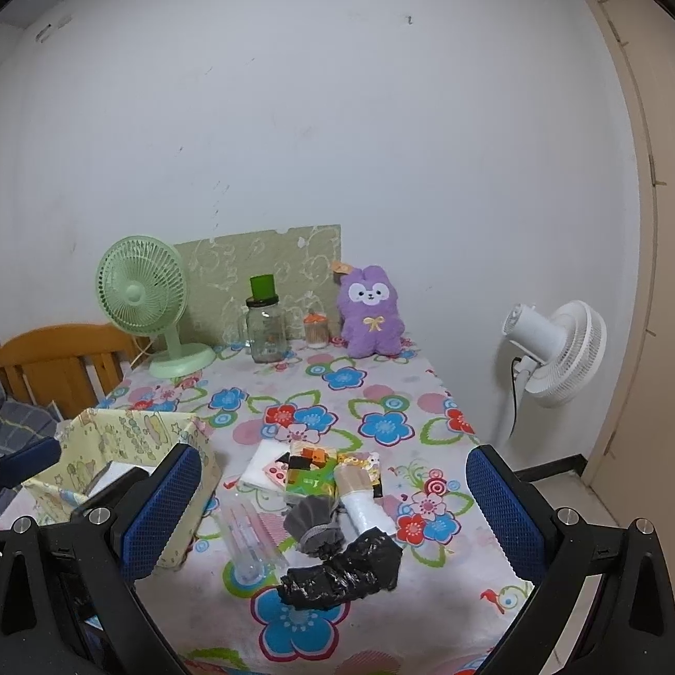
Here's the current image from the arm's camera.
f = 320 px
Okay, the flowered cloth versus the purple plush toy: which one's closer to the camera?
The flowered cloth

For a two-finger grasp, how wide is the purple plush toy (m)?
0.123 m

